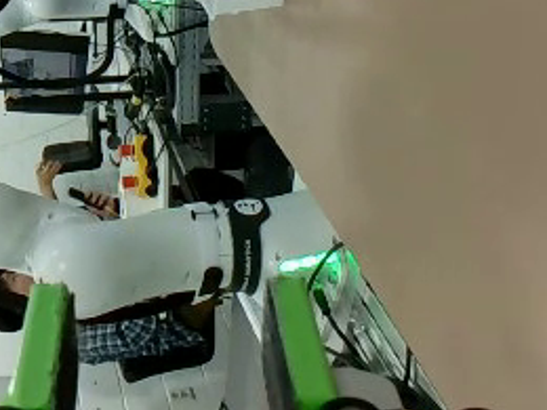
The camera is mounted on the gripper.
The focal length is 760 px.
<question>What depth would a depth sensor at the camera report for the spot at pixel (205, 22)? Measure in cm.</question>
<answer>193.0 centimeters</answer>
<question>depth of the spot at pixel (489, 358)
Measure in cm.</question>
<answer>45.4 centimeters</answer>
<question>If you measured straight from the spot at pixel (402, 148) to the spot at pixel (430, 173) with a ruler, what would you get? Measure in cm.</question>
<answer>4.2 centimeters</answer>
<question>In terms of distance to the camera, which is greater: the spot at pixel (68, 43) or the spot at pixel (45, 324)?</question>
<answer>The spot at pixel (68, 43)</answer>
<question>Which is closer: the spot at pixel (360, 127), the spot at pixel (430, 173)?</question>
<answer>The spot at pixel (430, 173)</answer>
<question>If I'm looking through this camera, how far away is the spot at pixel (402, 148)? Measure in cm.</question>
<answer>54.3 centimeters</answer>
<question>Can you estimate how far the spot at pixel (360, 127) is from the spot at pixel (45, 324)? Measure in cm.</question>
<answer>49.7 centimeters</answer>
